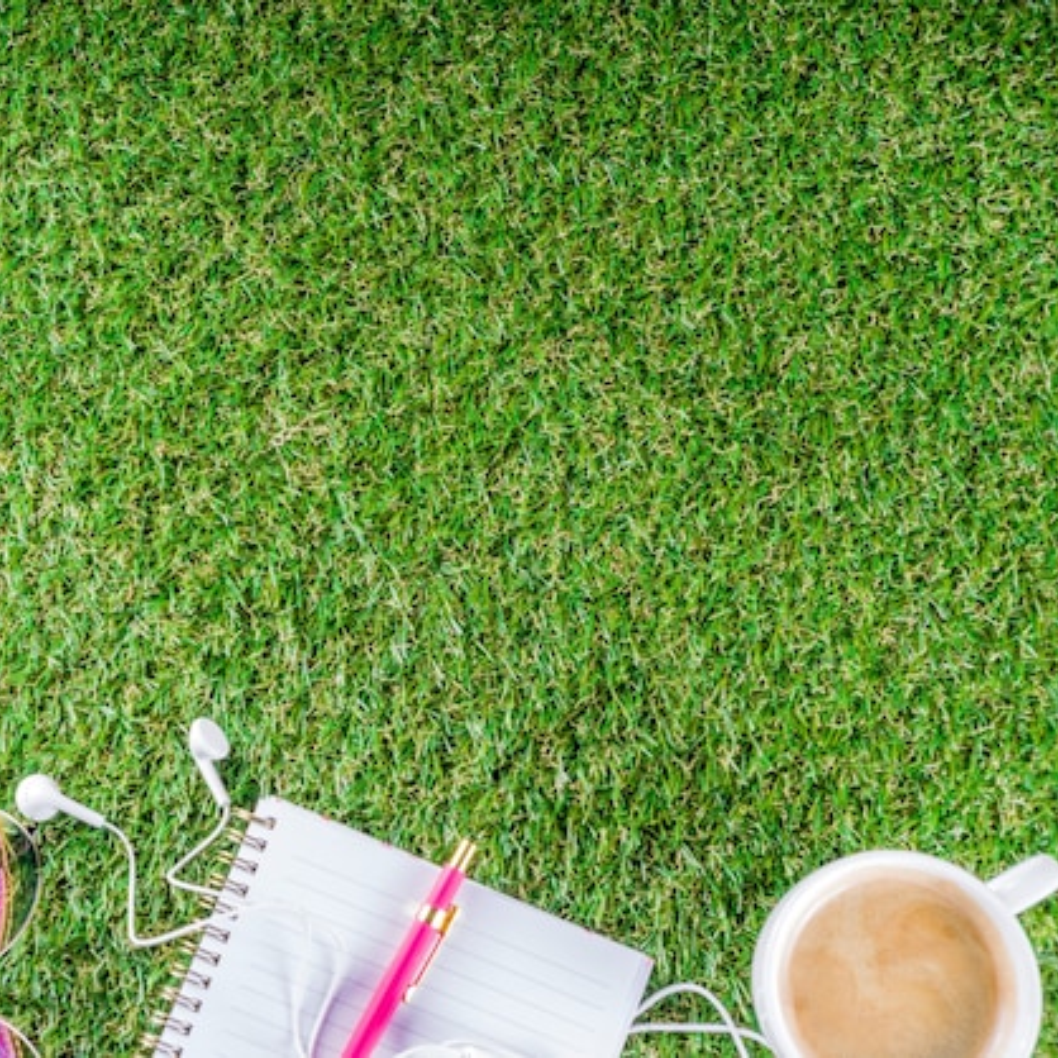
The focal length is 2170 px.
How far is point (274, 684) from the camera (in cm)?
74.4
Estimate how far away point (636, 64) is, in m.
0.779
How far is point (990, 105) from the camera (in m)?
0.774
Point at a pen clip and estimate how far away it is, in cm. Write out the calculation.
Location: (439, 930)
Edges: (408, 1001), (444, 907)
Apparent size = sqrt((444 - 408)^2 + (1001 - 907)^2) = 101 px
Real size ≈ 3.1 cm
Distance from the camera = focal length * real size / apparent size = 2170 * 3.1 / 101 = 66.6 cm
